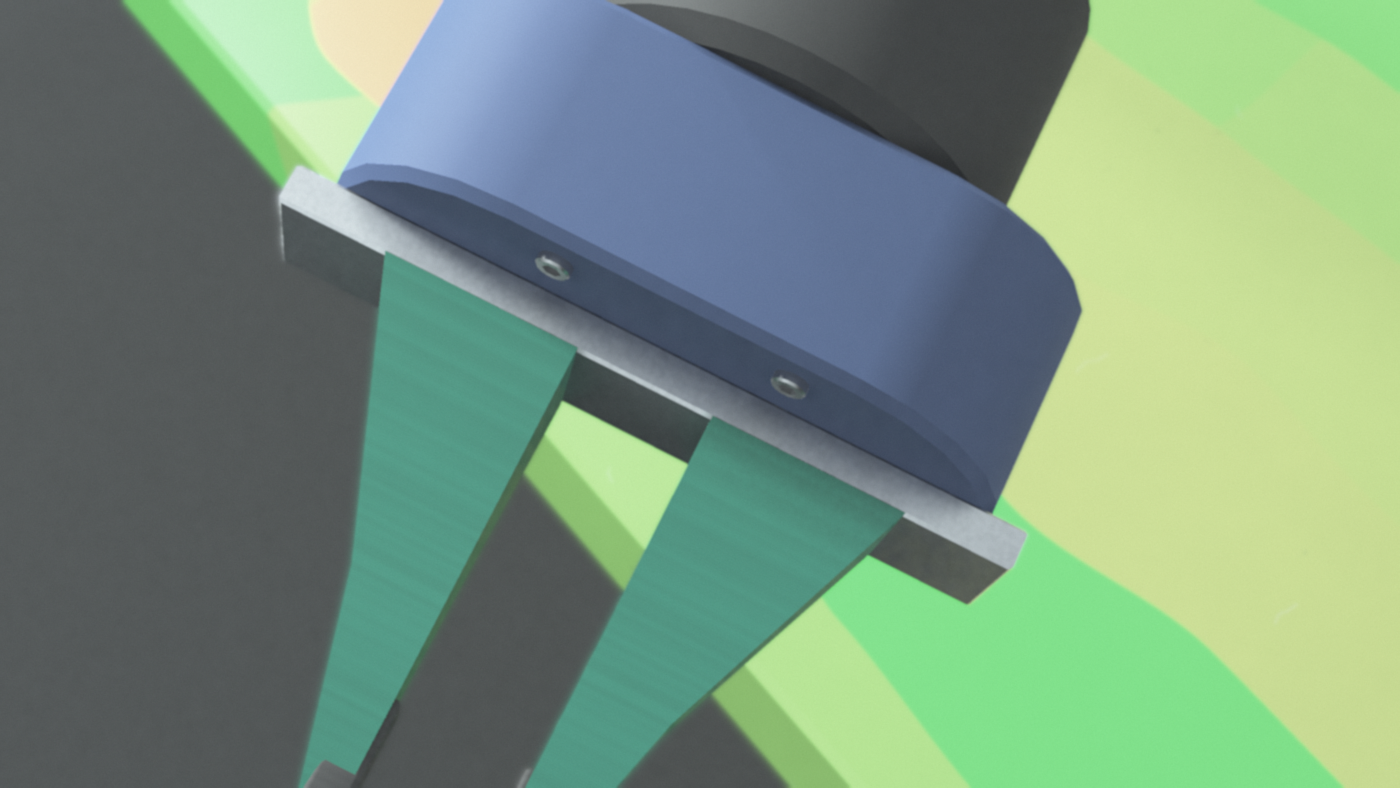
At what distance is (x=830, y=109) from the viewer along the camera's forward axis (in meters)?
0.308

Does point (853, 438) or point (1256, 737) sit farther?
point (1256, 737)

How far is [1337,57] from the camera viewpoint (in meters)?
0.588

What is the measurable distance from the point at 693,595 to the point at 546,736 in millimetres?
985

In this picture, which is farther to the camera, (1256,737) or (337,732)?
(1256,737)

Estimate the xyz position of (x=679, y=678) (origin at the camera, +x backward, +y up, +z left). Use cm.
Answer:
(-30.3, -3.7, 0.3)

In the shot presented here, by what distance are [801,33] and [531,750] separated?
3.277ft

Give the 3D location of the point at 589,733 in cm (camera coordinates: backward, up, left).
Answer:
(-30.1, -4.3, 1.4)

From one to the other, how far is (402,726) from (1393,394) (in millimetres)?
838

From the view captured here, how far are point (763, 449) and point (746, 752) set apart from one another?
0.978m

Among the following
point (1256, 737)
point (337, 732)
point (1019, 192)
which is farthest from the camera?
point (1019, 192)

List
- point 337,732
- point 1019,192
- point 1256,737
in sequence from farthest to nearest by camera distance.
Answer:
point 1019,192, point 1256,737, point 337,732

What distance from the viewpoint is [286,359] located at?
4.704 ft

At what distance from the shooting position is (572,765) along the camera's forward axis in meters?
0.300

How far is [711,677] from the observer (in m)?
0.303

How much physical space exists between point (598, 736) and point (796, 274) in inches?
2.53

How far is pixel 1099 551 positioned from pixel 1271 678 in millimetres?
44

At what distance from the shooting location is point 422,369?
307mm

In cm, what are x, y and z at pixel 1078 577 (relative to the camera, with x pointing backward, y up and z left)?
(-49.0, -3.8, -7.9)

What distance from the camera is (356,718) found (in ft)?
0.978

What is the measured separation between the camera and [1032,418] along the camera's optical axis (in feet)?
1.039

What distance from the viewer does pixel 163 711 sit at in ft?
4.202
